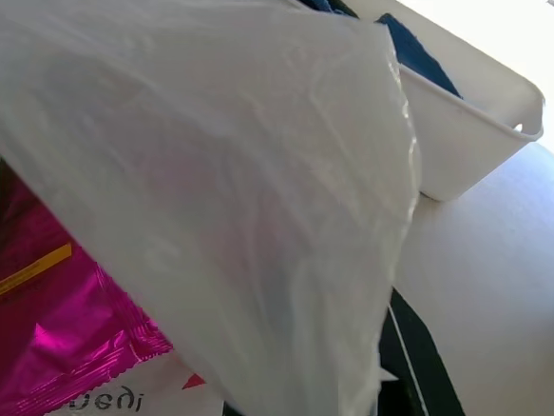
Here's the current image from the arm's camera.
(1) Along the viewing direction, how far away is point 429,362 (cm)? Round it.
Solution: 6cm from the camera.
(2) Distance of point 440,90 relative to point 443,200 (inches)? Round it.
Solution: Somewhere around 4in.
